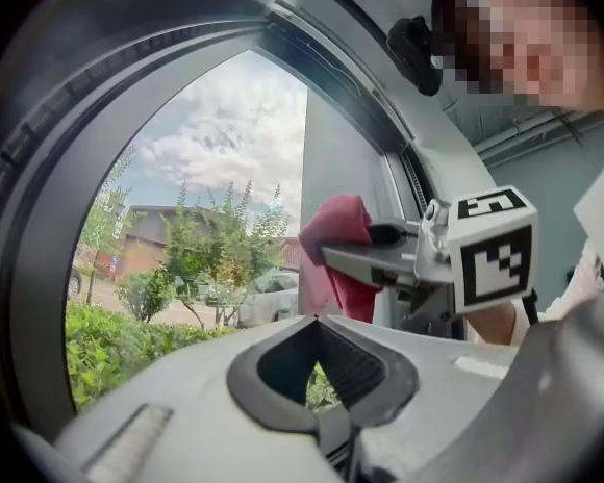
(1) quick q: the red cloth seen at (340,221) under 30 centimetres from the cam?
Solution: yes
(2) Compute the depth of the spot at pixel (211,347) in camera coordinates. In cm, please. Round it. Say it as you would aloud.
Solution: seven centimetres
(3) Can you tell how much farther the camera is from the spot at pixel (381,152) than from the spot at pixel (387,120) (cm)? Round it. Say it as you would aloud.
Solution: sixteen centimetres
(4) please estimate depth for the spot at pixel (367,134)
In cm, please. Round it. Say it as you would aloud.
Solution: fifty-five centimetres
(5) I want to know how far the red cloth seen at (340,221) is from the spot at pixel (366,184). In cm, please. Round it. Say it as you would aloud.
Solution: seventy-one centimetres
